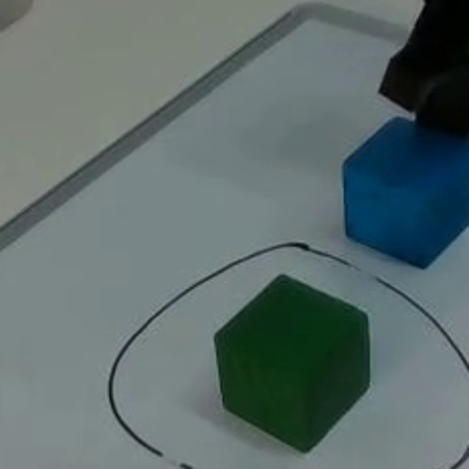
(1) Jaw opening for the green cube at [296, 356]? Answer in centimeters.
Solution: 7.1 centimeters
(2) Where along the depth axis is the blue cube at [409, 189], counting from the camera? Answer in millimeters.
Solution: 601 millimeters
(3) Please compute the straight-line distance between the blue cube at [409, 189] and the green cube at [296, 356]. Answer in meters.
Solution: 0.129 meters
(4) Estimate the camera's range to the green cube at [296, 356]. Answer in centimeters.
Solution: 51.8 centimeters
